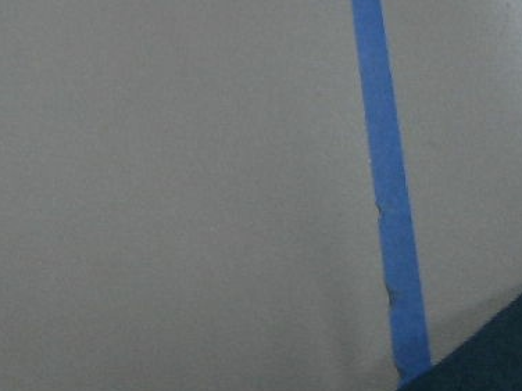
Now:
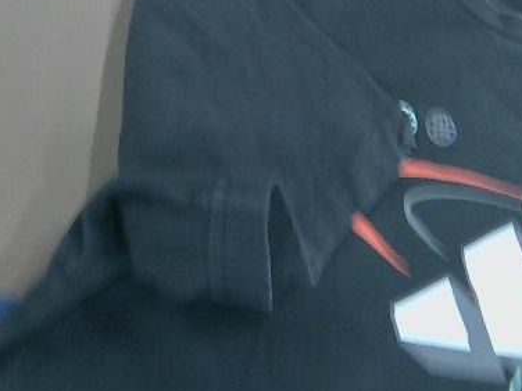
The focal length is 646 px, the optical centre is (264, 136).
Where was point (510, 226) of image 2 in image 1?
out of view
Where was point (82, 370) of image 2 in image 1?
out of view
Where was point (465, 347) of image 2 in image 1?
out of view
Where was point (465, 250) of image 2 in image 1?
out of view
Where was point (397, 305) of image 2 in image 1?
out of view
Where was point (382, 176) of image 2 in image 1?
out of view
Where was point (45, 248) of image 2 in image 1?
out of view
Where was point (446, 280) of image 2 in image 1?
out of view
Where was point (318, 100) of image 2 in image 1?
out of view
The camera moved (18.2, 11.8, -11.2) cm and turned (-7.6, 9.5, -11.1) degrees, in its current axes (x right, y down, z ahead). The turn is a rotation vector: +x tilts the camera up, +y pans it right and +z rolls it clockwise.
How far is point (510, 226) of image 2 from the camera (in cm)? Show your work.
Match in image 1: out of view, so can't triangulate
Depth ≈ 34.4 cm
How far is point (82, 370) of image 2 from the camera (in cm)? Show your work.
Match in image 1: out of view, so can't triangulate
Depth ≈ 27.1 cm
